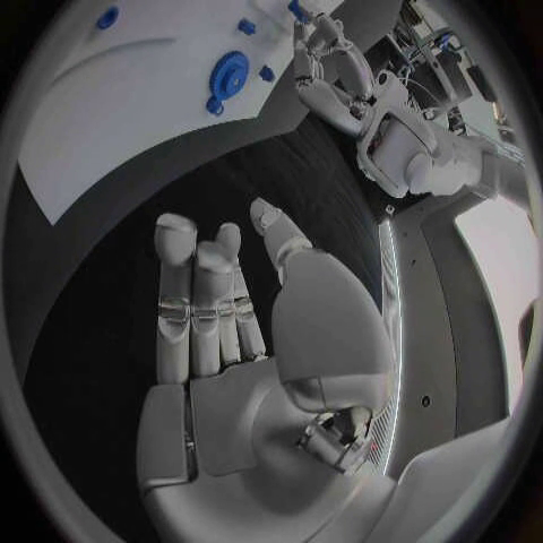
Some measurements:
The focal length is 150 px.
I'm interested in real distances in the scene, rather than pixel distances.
Please determine how far apart the point at <163, 138> and the point at <308, 147> are. Reply in plain English.
The distance from the point at <163, 138> to the point at <308, 147> is 1.60 metres.
Please report the distance between the lens and the point at <163, 138>. Reply in plain English.
The distance between the lens and the point at <163, 138> is 0.14 metres.
Estimate the camera's range to the point at <337, 175>. Reply in plain English.
Measured from the camera, the point at <337, 175> is 1.66 metres away.
Estimate the camera's range to the point at <335, 209>. Reply in plain English.
The range from the camera to the point at <335, 209> is 1.38 metres.
what is distance of the point at <169, 131> to the camera
Reply in plain English.
The distance from the camera to the point at <169, 131> comes out to 0.14 metres.
